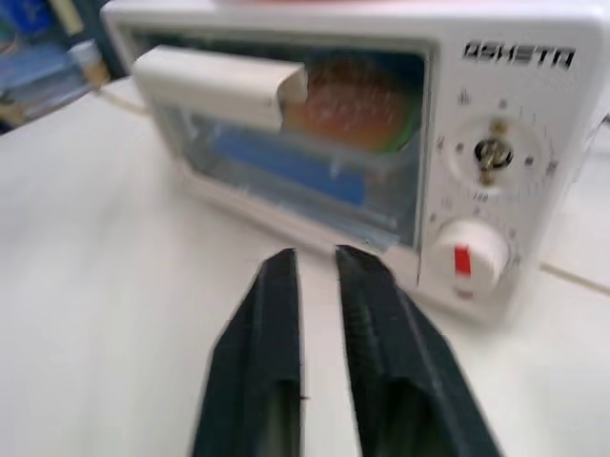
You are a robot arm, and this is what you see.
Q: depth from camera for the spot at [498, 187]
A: I'd estimate 6.7 inches.
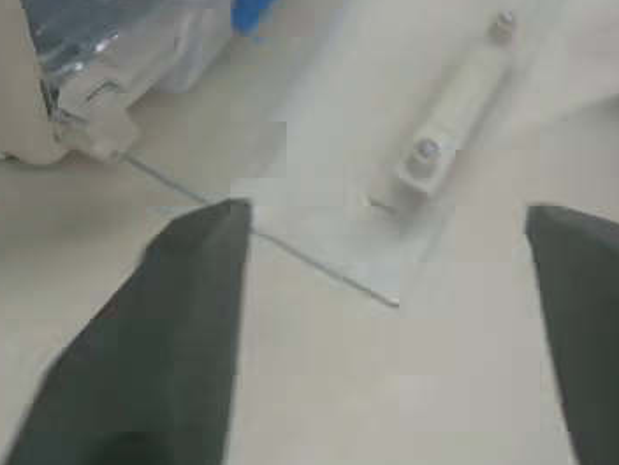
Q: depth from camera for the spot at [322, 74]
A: I'd estimate 12.5 inches.
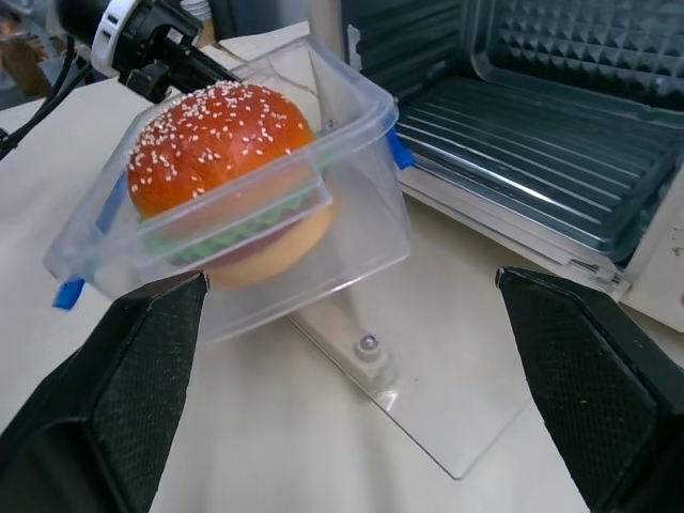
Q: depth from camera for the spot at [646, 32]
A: I'd estimate 13.0 inches.
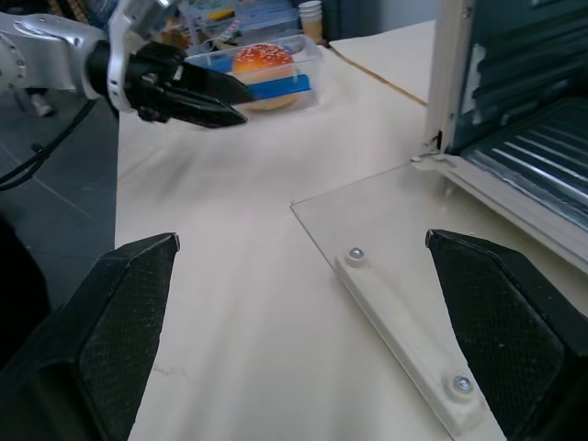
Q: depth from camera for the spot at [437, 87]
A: I'd estimate 11.4 inches.
